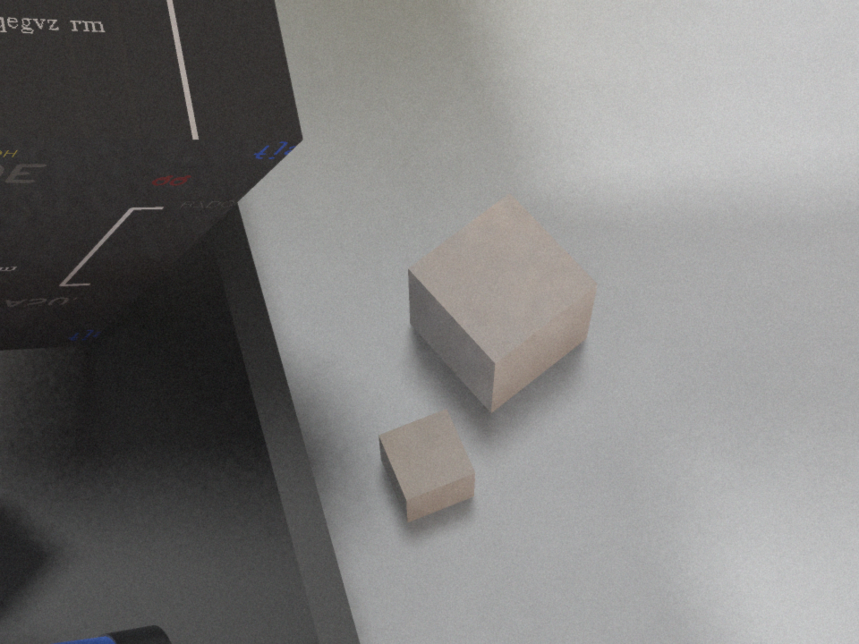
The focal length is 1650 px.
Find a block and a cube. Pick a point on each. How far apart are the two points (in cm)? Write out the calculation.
Block: pixel (427, 465), depth ≈ 57.1 cm
Cube: pixel (500, 301), depth ≈ 57.3 cm
Offset in the image plane ≈ 6.2 cm
Depth offset = 57.3 - 57.1 = 0.2 cm
Distance = √(offset in the image plane² + depth offset²) = √(6.2² + 0.2²) = 6.2 cm
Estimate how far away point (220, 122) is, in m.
0.451
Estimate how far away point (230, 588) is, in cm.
57.7
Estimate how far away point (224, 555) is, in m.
0.582
